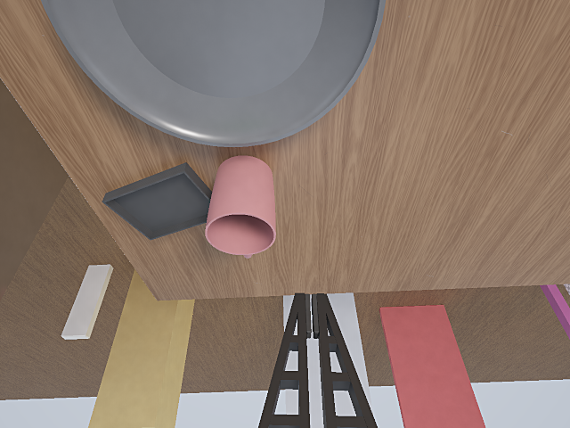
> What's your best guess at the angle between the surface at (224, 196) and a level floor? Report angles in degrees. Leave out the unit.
89
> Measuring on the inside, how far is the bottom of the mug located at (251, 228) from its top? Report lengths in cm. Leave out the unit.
8.1
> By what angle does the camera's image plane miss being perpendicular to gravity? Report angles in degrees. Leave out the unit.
50
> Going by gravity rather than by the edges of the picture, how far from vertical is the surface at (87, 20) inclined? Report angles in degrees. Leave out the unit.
64
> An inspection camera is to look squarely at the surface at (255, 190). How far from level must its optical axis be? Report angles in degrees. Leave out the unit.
2
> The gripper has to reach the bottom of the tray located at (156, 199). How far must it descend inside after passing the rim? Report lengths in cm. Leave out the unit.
1.2
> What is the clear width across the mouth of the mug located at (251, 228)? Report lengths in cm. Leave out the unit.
6.6
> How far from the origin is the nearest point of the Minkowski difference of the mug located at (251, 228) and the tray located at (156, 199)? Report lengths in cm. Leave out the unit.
1.5
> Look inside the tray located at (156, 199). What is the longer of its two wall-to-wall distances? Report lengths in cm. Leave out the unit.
11.2
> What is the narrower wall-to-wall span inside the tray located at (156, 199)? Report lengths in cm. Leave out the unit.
8.0
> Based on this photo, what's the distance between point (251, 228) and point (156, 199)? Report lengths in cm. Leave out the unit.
12.8
